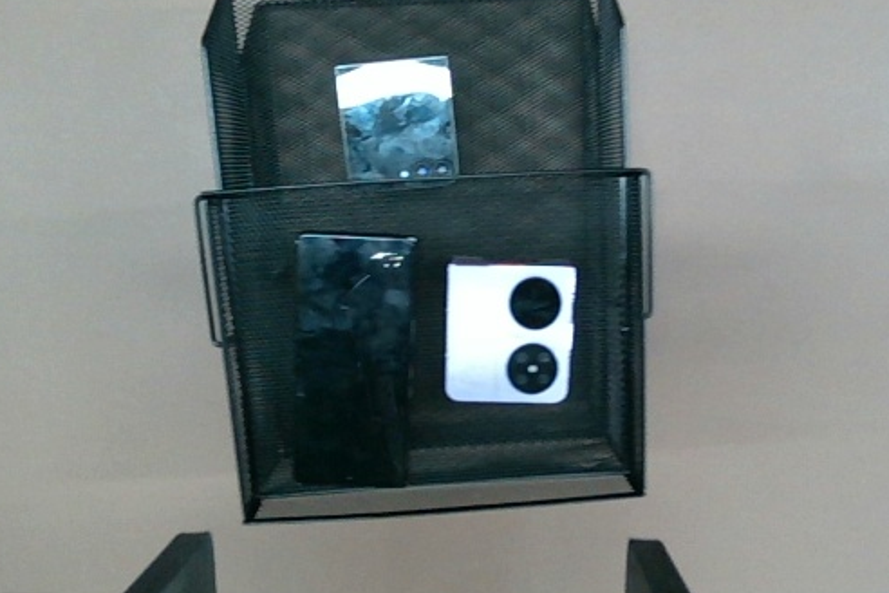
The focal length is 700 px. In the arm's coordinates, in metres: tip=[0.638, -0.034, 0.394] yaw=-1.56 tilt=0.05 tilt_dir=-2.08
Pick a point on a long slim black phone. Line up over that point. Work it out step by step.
Long slim black phone: at (353, 295)
Spot straight below the gripper: (431, 302)
Gap right in the picture ≈ -0.046 m
Gap up in the picture ≈ 0.024 m
Picture right, in the arm's axes = (cos(yaw), sin(yaw)) = (cos(-1.56), sin(-1.56)) = (0.011, -1.000)
Picture up, in the arm's axes = (-sin(yaw), cos(yaw)) = (1.000, 0.011)
Move = gap right * picture right + gap up * picture up = -0.046 * (0.011, -1.000) + 0.024 * (1.000, 0.011) = (0.023, 0.046) m
New position = tip + move = (0.638, -0.034) + (0.023, 0.046) = (0.661, 0.012) m
Distance to move = sqrt(0.023^2 + 0.046^2) = 0.051 m
Already lined up (within 0.02 m)? 0.051 >= 0.02, so no
